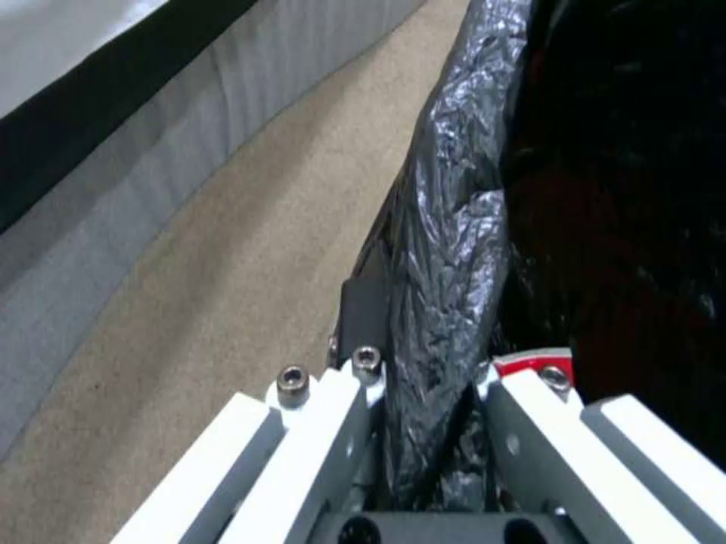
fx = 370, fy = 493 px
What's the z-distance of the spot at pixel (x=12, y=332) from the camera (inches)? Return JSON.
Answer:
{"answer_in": 13.3}
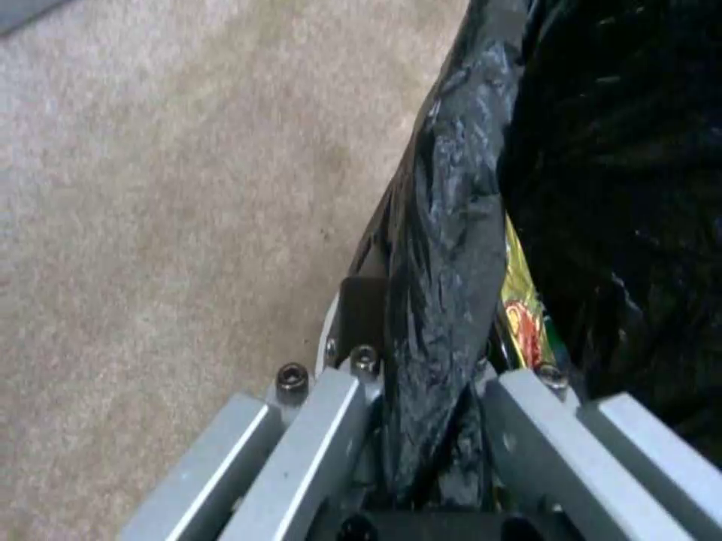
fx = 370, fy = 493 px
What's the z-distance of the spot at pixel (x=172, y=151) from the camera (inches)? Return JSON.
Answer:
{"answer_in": 12.9}
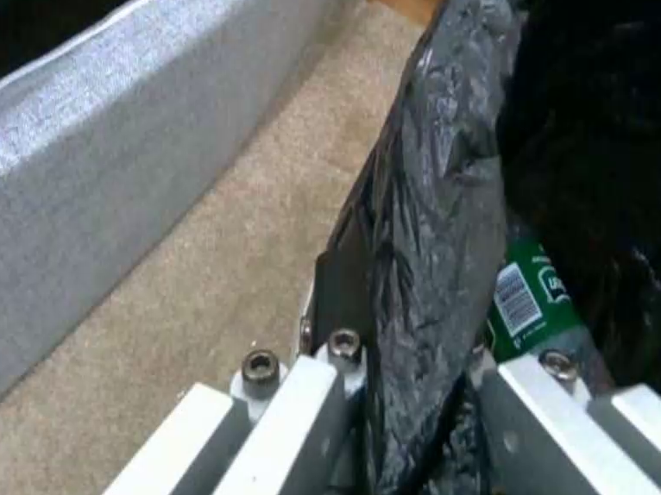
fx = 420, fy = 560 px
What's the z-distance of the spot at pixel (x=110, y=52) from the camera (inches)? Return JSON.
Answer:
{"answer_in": 11.7}
